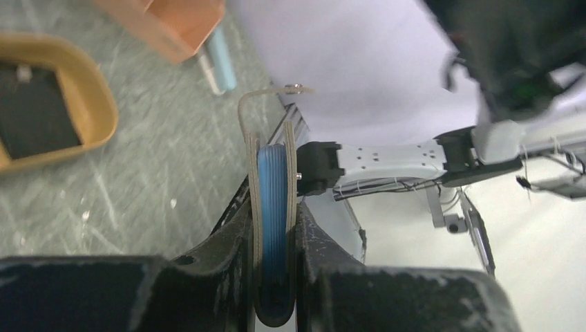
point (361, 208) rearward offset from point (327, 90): 34 centimetres.
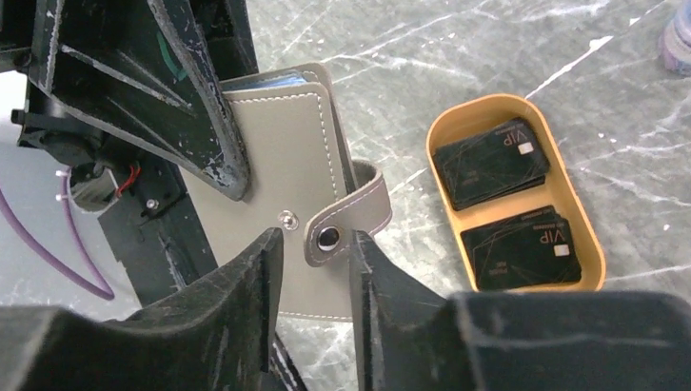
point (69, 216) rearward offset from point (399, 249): 10 centimetres.
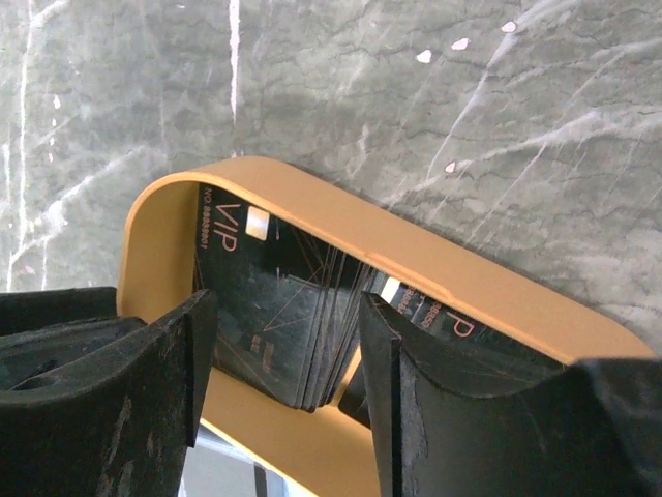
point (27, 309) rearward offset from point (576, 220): 3 centimetres.
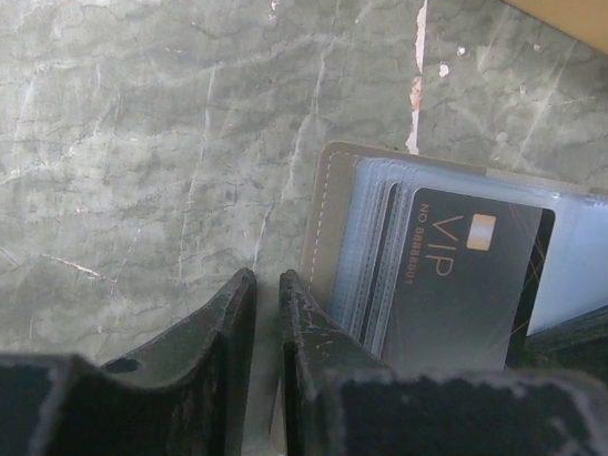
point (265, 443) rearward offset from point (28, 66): 4 centimetres.
